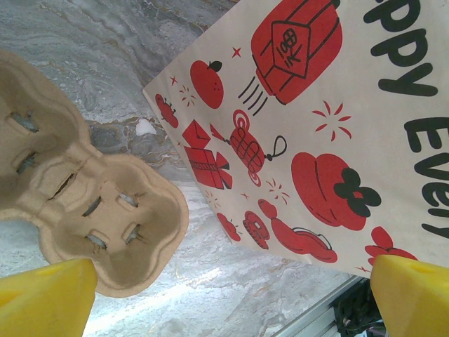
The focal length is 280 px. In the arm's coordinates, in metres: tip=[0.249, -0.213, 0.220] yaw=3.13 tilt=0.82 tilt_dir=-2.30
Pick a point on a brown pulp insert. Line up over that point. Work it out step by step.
Brown pulp insert: at (99, 207)
Spot straight below the gripper: (109, 231)
Error right in the picture ≈ -0.010 m
Error up in the picture ≈ 0.022 m
Picture right, in the arm's axes = (cos(yaw), sin(yaw)) = (cos(3.13), sin(3.13)) = (-1.000, 0.012)
Picture up, in the arm's axes = (-sin(yaw), cos(yaw)) = (-0.012, -1.000)
Move = error right × picture right + error up × picture up = -0.010 × (-1.000, 0.012) + 0.022 × (-0.012, -1.000) = (0.010, -0.022) m
Target = tip + move = (0.249, -0.213) + (0.010, -0.022) = (0.259, -0.235) m
Distance to move = √(0.010² + (-0.022)²) = 0.024 m
Lined up to begin with (within 0.02 m)? 0.024 ≥ 0.02, so no
